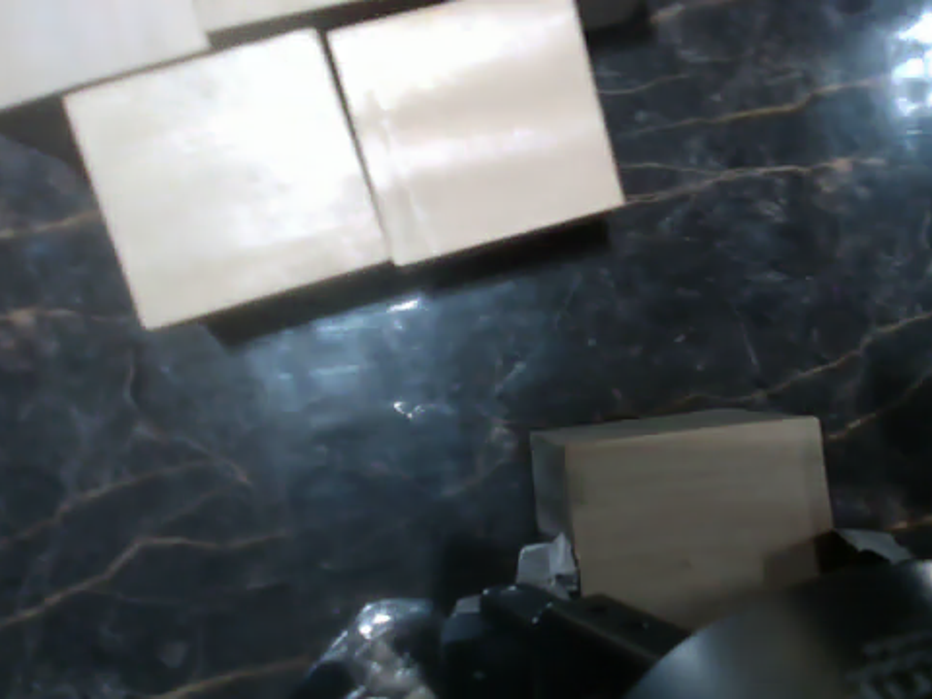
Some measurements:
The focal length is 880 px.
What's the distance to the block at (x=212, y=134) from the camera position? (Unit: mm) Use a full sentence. The z-distance from the camera to the block at (x=212, y=134) is 209 mm.
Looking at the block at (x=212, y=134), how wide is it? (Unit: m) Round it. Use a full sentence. The block at (x=212, y=134) is roughly 0.06 m across.
